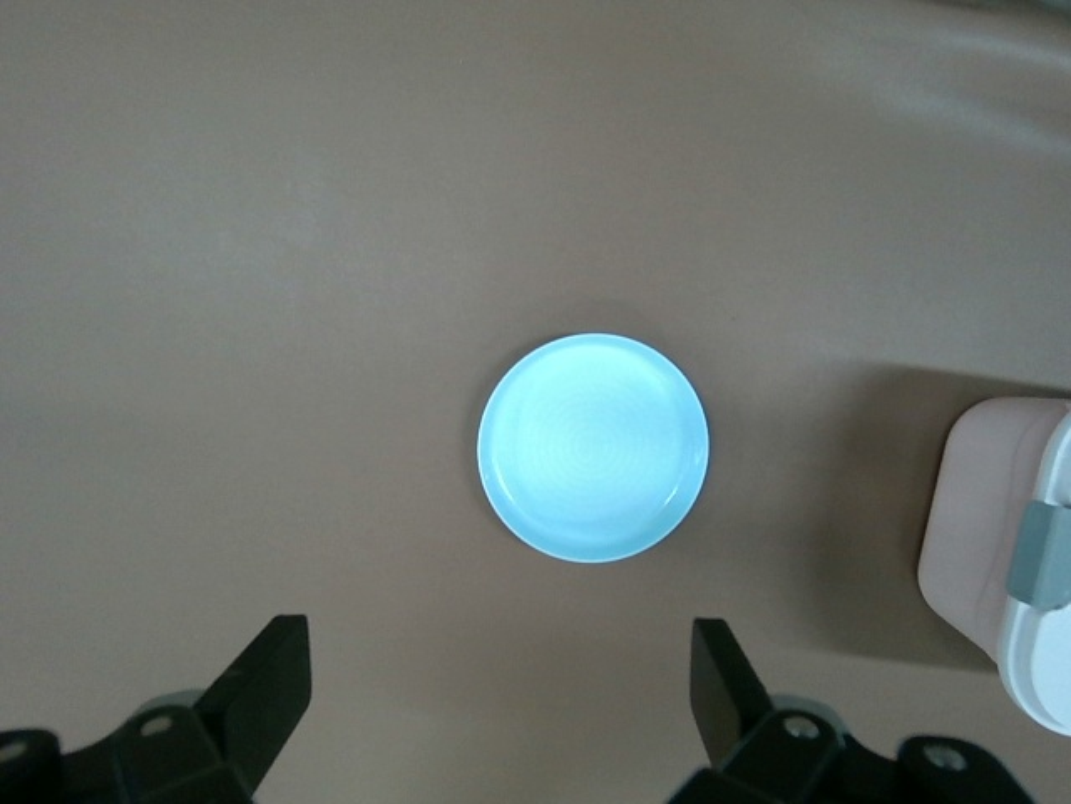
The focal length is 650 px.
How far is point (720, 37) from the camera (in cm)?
50.5
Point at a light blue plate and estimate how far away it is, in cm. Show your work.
Location: (593, 451)
Edges: (511, 530), (673, 367)
Size in the image = √((673 - 511)² + (530 - 367)²) = 230 px
Physical size ≈ 18.6 cm
Distance from the camera = focal length · physical size / size in the image = 650 · 18.6 / 230 = 52.6 cm
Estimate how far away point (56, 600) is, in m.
0.533
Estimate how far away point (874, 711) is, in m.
0.579
